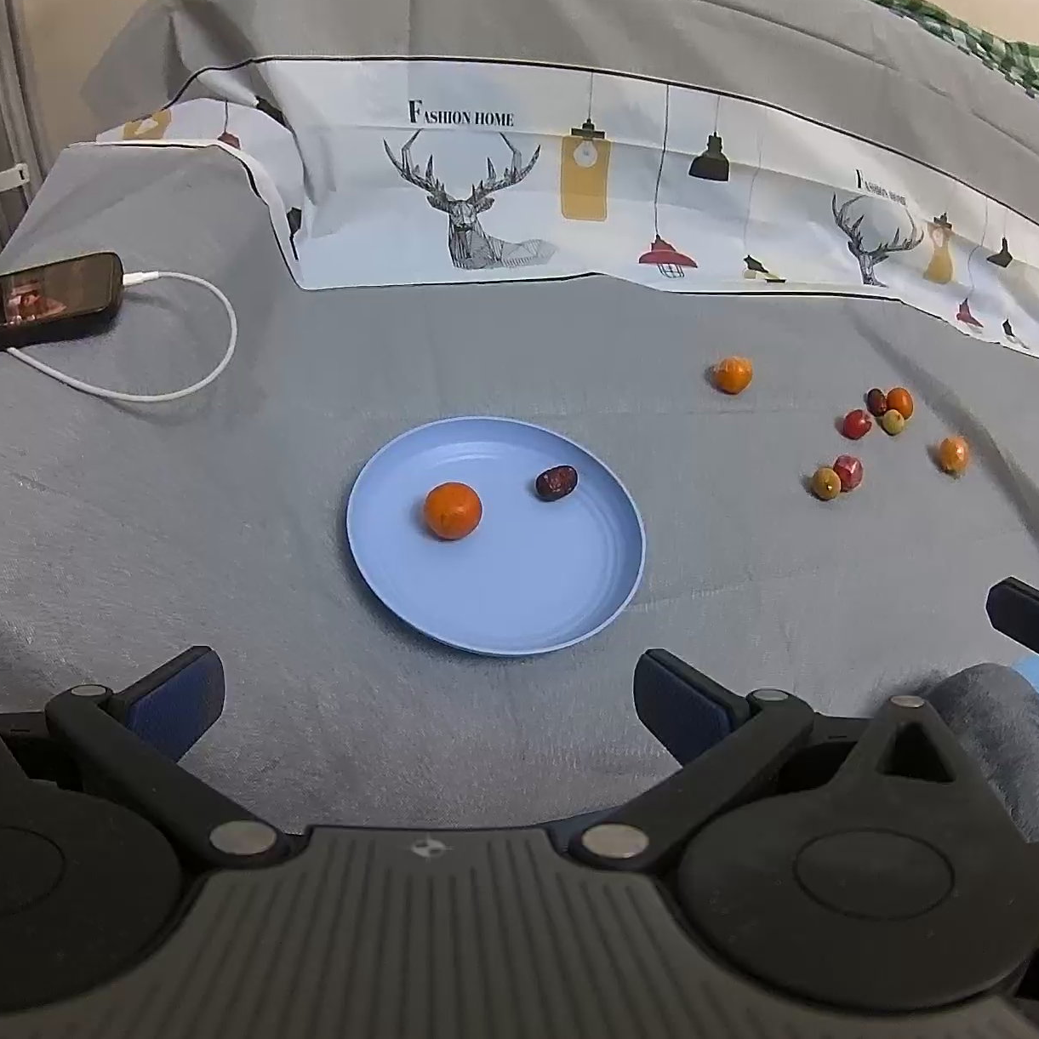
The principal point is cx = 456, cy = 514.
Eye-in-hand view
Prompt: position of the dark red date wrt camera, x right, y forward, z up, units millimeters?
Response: (87, 447, 12)

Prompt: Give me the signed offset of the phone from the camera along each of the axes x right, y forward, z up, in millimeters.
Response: (-250, 293, 108)

